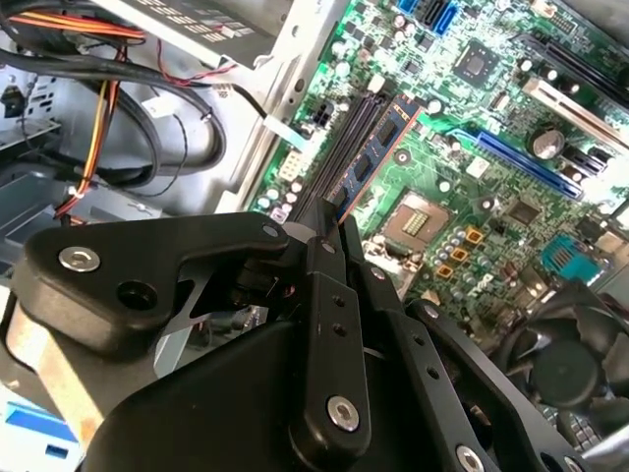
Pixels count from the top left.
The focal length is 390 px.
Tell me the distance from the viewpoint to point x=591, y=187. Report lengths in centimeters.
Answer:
28.1
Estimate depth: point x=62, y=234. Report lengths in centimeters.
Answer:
7.1
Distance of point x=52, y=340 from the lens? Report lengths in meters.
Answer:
0.063
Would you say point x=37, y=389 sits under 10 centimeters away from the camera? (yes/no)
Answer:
Yes.
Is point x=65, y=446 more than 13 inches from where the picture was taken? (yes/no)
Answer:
No.
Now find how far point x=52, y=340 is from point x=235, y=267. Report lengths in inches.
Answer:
1.8
